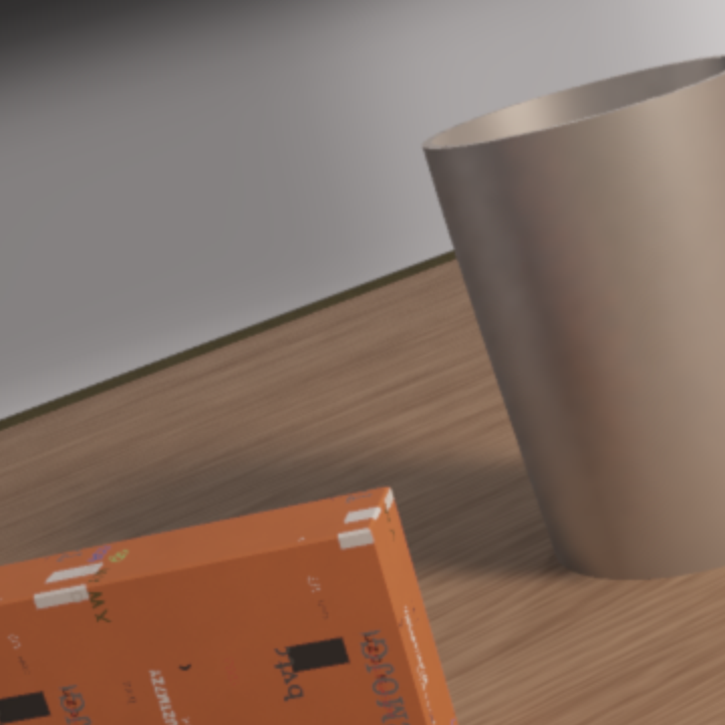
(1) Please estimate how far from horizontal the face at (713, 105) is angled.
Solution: 88°
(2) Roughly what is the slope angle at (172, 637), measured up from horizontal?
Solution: 90°
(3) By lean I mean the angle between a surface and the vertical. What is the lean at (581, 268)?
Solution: 3°
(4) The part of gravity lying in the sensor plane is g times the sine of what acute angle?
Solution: 77°
